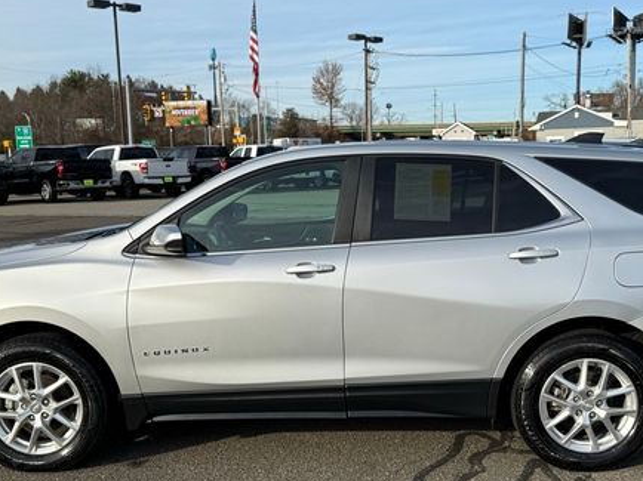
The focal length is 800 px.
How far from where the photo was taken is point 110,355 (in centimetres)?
416

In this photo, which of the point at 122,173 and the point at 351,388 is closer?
the point at 351,388

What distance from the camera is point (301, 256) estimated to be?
162 inches

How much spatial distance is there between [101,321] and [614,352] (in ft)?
8.67

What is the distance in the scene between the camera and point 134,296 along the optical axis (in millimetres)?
4118

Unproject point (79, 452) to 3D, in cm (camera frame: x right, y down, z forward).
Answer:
(-130, 113, 426)

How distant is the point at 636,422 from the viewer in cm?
405

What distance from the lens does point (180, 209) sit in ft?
14.0

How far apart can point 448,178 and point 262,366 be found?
1396 mm

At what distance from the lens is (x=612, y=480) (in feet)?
13.1

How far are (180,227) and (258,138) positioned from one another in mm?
62562

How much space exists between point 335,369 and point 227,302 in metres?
0.65

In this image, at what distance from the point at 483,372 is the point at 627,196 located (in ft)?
3.96

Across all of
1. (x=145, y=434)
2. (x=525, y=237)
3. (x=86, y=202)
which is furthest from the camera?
(x=86, y=202)

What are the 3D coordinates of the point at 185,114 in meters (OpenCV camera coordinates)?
(-13.17, -12.23, 78.57)

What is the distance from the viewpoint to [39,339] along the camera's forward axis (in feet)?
13.8

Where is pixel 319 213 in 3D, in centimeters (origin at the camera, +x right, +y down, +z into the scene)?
(-1, -14, 430)

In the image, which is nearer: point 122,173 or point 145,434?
point 145,434

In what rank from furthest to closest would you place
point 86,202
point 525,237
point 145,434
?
point 86,202 → point 145,434 → point 525,237

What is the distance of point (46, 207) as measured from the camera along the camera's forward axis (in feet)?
83.0

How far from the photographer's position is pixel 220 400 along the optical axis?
416 centimetres

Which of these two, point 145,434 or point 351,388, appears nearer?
point 351,388

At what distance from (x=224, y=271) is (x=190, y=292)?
0.20 m
